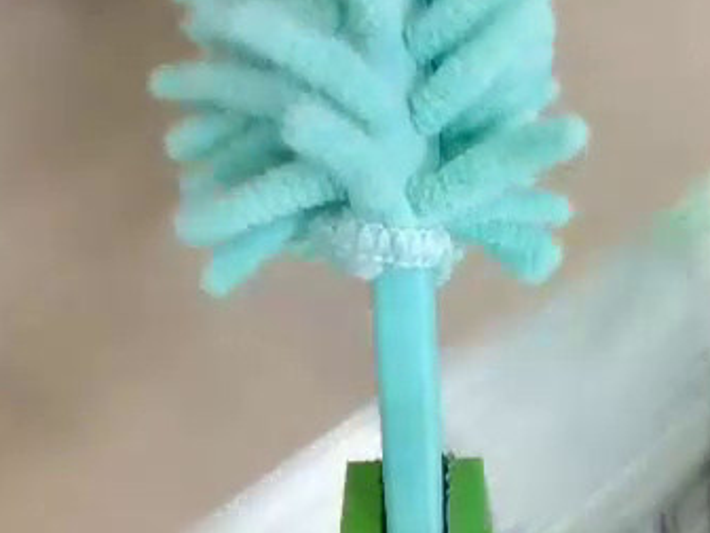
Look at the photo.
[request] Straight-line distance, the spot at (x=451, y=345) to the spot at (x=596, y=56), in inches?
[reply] About 6.2 inches apart.
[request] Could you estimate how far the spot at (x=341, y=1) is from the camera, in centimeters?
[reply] Close to 10.4 centimeters.
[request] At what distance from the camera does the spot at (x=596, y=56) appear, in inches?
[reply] The spot at (x=596, y=56) sits about 13.7 inches away.
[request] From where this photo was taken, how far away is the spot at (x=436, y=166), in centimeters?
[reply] It's 11.1 centimeters away.
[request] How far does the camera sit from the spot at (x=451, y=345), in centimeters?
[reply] Estimated at 35.8 centimeters.
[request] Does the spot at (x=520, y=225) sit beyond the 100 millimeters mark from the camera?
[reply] Yes
